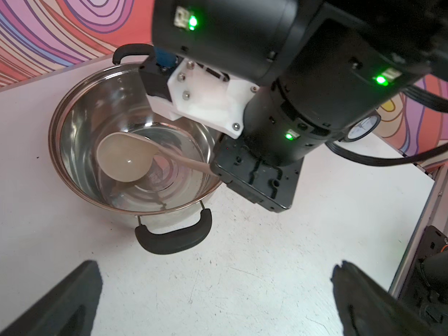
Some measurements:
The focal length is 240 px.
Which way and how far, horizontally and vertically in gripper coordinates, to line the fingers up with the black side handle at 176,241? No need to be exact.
left by 0.04 metres, then down by 0.12 metres
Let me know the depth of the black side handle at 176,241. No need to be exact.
approx. 0.26 metres
